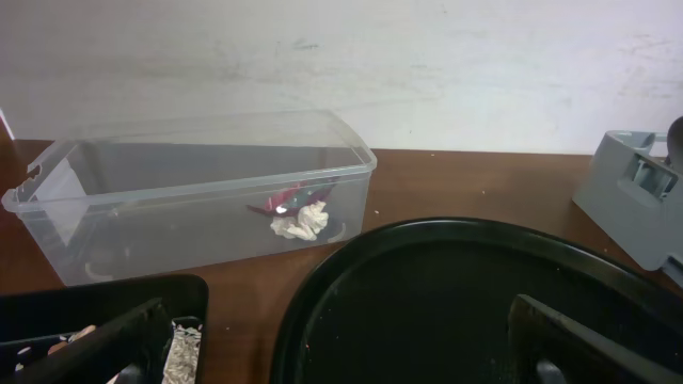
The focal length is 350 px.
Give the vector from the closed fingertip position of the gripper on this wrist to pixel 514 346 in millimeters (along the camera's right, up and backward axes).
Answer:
(47, -8, 3)

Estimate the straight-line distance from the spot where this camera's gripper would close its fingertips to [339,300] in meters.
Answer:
0.23

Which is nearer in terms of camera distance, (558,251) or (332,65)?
(558,251)

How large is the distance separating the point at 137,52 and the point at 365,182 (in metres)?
0.45

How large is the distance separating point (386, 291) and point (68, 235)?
0.28 meters

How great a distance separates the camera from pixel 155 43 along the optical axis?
532mm

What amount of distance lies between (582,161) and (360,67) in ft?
1.43

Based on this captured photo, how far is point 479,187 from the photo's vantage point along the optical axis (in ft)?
1.72

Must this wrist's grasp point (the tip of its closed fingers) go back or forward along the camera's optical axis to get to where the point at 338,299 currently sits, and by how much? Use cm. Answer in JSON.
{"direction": "forward", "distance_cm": 22.1}

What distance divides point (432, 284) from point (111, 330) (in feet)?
1.00

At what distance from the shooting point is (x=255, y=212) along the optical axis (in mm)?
324

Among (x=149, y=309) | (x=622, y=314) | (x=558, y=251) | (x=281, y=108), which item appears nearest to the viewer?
(x=149, y=309)

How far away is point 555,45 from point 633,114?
0.21m

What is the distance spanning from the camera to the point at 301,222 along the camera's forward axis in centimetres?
34.9

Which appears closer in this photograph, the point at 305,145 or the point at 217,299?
the point at 217,299

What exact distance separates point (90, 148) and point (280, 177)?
26.0 centimetres

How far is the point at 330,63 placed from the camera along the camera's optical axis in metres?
0.56

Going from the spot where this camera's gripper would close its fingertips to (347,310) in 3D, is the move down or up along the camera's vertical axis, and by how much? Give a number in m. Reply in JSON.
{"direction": "down", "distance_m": 0.071}

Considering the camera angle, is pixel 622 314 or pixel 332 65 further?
pixel 332 65

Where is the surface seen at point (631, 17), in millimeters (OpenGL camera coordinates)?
(453, 275, -539)

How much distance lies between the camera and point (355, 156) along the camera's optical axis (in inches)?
15.16

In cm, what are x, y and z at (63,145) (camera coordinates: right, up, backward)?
(-29.5, 5.0, -36.2)

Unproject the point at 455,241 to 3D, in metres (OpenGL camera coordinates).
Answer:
(0.127, -0.055, -0.393)

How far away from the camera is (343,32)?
1.761 feet

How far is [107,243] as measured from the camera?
0.980 ft

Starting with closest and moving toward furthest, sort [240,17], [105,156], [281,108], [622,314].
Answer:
[622,314] → [105,156] → [240,17] → [281,108]

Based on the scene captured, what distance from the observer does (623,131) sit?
452 millimetres
